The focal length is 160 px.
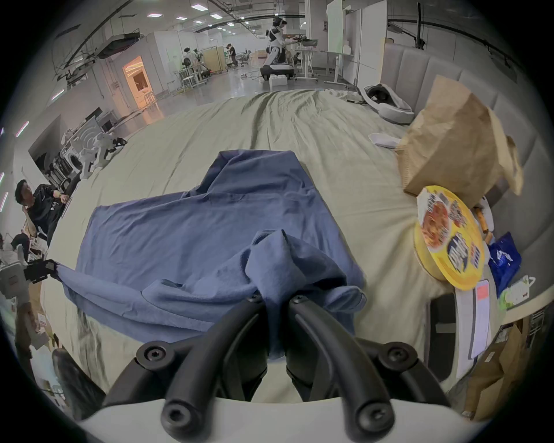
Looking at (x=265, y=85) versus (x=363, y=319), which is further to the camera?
(x=265, y=85)

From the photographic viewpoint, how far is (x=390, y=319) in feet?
0.531

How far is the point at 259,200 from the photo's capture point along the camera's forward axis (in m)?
0.270

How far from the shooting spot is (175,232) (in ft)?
0.825

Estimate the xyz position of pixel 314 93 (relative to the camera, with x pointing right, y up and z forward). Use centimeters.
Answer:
(17.7, 60.2, 59.9)

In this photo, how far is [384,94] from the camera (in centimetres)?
46.0

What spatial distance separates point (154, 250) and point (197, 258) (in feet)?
0.315

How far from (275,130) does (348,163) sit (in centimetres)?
21.5

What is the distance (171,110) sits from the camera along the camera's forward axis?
2.598 m

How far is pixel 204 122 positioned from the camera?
492mm

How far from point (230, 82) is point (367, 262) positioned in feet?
15.551

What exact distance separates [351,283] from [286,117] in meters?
0.482

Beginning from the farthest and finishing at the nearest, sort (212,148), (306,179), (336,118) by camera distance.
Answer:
(336,118) → (212,148) → (306,179)

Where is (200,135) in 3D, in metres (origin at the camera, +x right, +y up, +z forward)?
(-0.238, 0.269, 0.431)

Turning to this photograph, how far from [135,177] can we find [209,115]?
0.369 meters

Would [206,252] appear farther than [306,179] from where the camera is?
No

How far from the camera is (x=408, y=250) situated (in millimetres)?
209

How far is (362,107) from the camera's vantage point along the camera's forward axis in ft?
1.610

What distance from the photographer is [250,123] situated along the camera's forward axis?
1.419 feet

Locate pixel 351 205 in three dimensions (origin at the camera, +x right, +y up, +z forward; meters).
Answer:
(0.127, 0.028, 0.259)

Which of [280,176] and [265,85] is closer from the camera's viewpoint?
[280,176]

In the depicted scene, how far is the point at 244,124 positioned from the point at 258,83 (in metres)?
3.457

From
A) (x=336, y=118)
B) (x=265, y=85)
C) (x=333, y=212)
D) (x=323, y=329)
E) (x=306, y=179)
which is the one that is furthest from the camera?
(x=265, y=85)
